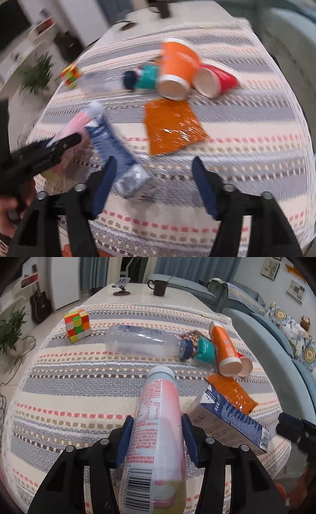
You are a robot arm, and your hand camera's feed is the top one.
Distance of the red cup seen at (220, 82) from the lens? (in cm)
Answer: Approximately 19.8 cm.
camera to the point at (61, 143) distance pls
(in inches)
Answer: Approximately 6.5 in.
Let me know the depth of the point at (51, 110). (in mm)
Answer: Approximately 367 mm.
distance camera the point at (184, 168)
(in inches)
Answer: Approximately 7.3 in.
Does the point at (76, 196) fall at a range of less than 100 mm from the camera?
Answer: Yes.
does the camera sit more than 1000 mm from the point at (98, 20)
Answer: Yes.
